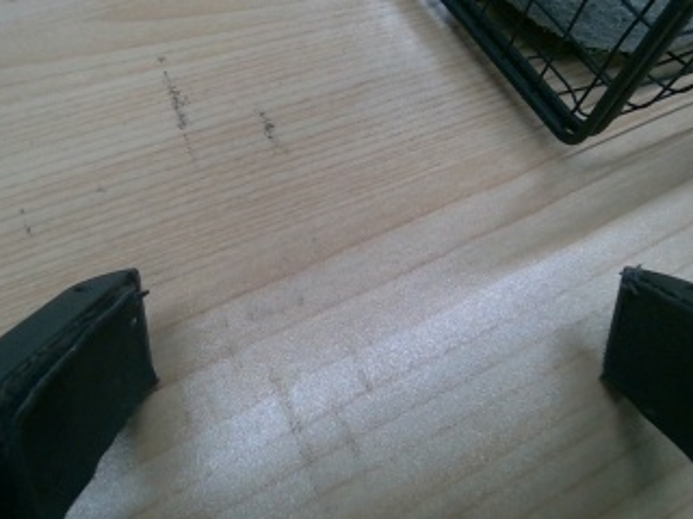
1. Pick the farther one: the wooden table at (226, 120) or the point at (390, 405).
wooden table at (226, 120)
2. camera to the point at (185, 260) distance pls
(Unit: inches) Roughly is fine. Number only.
4
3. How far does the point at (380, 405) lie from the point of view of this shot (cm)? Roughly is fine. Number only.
10
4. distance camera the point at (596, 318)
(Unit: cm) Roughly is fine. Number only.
10
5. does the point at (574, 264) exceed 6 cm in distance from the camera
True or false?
true
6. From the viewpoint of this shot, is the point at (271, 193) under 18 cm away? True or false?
true
